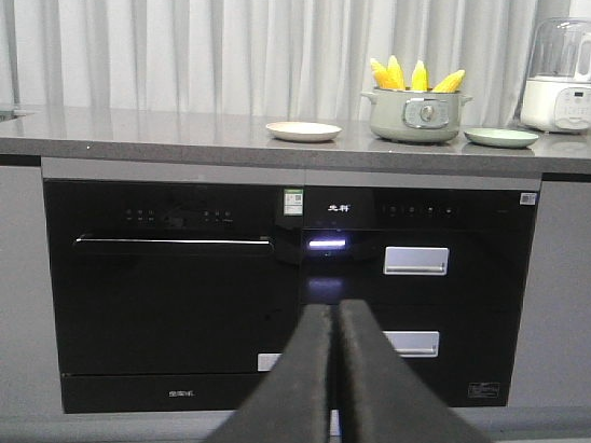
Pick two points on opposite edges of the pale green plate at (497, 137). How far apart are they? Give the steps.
Physical size: about 17.7 cm
Edges: (465, 136), (536, 140)
Size in the image = sqrt((536 - 465)^2 + (140 - 136)^2) = 71 px
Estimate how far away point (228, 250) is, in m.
1.28
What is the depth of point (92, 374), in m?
1.31
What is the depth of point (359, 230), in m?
1.30
